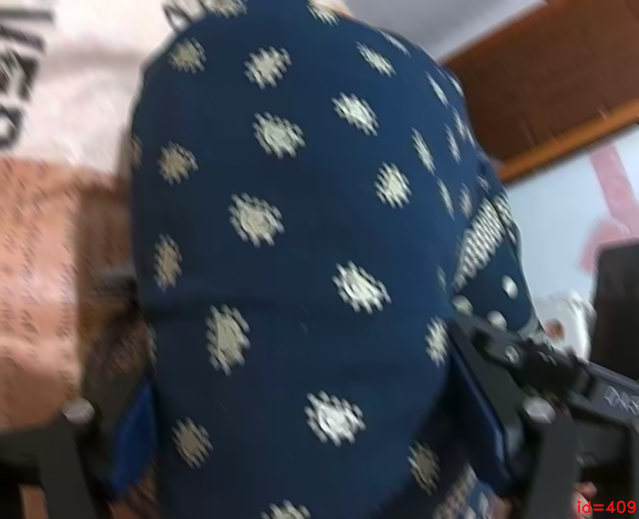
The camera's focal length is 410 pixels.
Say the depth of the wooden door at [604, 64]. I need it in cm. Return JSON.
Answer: {"answer_cm": 141.6}
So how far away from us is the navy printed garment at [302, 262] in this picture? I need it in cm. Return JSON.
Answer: {"answer_cm": 8.0}
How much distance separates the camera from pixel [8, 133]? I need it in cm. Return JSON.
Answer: {"answer_cm": 16.7}
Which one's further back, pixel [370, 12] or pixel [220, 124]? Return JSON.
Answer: {"answer": "pixel [370, 12]"}
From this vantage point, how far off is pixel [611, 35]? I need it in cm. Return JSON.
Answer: {"answer_cm": 136.0}
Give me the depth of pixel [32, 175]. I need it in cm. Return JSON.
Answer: {"answer_cm": 17.7}
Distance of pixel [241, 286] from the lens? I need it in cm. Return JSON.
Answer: {"answer_cm": 7.9}
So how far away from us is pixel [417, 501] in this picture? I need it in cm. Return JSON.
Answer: {"answer_cm": 7.9}
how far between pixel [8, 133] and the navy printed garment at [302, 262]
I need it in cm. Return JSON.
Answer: {"answer_cm": 20.2}
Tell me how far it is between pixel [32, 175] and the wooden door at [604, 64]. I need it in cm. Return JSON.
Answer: {"answer_cm": 216.0}
